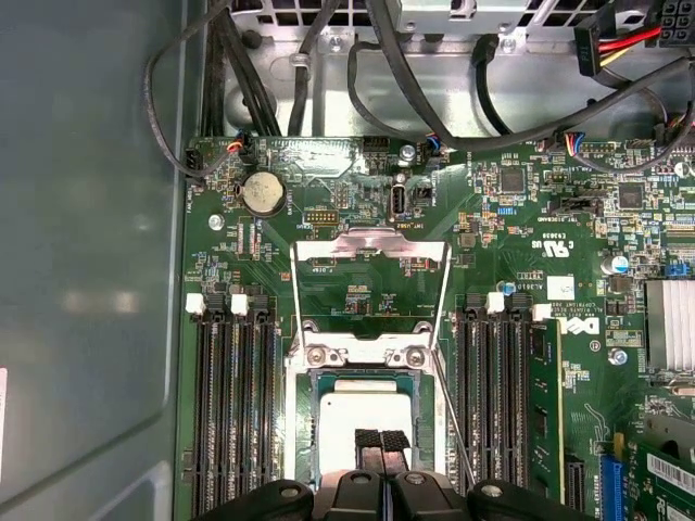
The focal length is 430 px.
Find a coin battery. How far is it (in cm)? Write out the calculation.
Location: (262, 193)
Opposite edges: (241, 194), (285, 194)
Apparent span = 285 - 241 = 44 px
Real span: about 2.1 cm
Depth = focal length * real span / apparent span = 430 * 2.1 / 44 = 20.5 cm
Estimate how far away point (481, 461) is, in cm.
19.9
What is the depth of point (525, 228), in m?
0.210
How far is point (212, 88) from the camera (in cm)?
23.2
